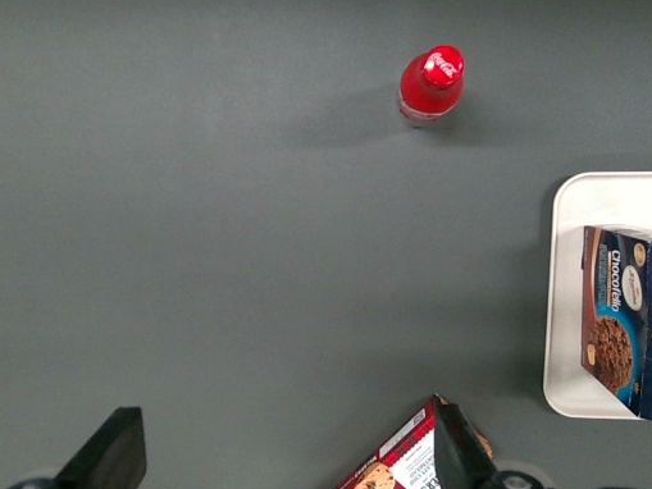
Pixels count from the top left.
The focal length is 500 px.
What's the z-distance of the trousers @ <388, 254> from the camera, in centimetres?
Not in frame
Find the distance between point <297, 54> and the camera. [centimetres]
52.5
tray visible? True or false?
True
What's the range from the camera to the box @ <639, 339>, in centimetres?
40.7
